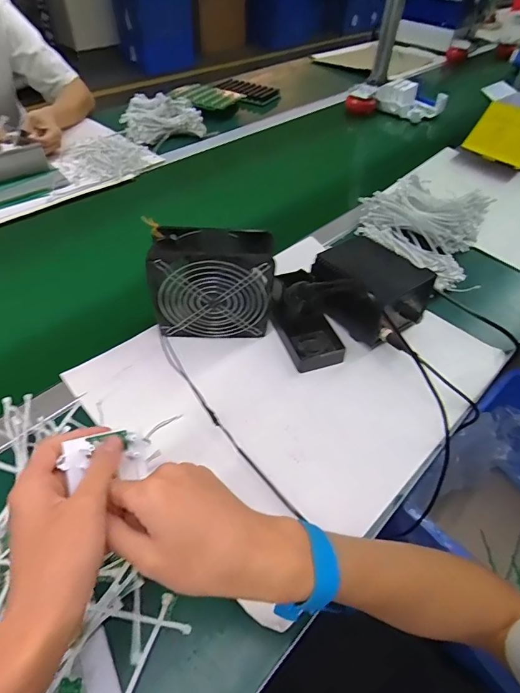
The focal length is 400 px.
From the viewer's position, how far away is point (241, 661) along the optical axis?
1.096 feet

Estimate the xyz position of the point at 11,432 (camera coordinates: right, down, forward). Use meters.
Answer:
(-0.282, 0.097, 0.450)

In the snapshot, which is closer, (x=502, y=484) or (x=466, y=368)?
(x=466, y=368)

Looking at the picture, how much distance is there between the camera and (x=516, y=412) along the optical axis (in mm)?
728

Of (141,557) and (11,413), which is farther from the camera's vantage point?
(11,413)

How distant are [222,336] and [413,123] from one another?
3.008 ft

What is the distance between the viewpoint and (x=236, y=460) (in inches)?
17.24

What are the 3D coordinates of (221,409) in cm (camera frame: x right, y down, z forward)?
(-5.5, 8.9, 56.4)

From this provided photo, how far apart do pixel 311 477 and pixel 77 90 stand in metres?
1.128

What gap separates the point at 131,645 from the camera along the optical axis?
334 millimetres

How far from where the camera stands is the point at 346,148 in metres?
1.225

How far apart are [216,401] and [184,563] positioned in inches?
12.44

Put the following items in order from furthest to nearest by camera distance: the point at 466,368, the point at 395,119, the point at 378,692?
the point at 395,119
the point at 466,368
the point at 378,692

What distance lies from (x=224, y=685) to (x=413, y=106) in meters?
1.288

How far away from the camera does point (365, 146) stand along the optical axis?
1193 mm

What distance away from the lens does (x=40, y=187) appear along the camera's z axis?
0.773m

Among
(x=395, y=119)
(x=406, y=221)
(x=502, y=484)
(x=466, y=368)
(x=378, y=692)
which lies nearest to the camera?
(x=378, y=692)

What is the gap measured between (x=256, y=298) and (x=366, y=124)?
0.929m

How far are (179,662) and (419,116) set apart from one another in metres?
1.272

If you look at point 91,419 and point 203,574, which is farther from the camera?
point 91,419

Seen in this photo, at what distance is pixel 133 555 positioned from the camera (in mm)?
258

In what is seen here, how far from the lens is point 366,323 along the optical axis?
0.536m

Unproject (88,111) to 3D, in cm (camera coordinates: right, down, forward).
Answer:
(-45.5, -62.3, 104.8)
